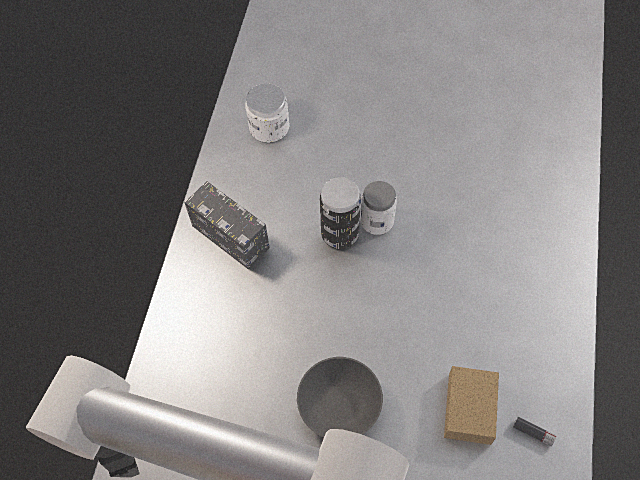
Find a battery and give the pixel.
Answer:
[534,431]

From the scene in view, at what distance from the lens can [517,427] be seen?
131.5 centimetres

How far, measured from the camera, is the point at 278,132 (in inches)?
63.26

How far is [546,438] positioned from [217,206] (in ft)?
2.354

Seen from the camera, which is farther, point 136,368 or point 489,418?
point 136,368

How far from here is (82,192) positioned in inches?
106.15

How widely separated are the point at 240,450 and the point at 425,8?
131.5 centimetres

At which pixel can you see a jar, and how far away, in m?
(340, 212), 1.384 m

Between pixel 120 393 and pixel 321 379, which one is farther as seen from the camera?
pixel 321 379

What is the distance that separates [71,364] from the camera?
37.00 inches

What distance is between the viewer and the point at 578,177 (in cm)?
157.5

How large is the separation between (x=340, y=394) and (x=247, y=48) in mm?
843

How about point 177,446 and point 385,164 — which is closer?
point 177,446

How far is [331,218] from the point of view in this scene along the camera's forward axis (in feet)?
4.607

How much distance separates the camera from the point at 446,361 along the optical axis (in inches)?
54.76

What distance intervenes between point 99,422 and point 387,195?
2.408ft

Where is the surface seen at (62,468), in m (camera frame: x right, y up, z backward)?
(-0.750, -0.666, -2.237)

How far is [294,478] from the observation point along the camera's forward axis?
753 millimetres

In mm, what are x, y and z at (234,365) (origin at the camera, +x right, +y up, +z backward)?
(-155, -228, -1395)
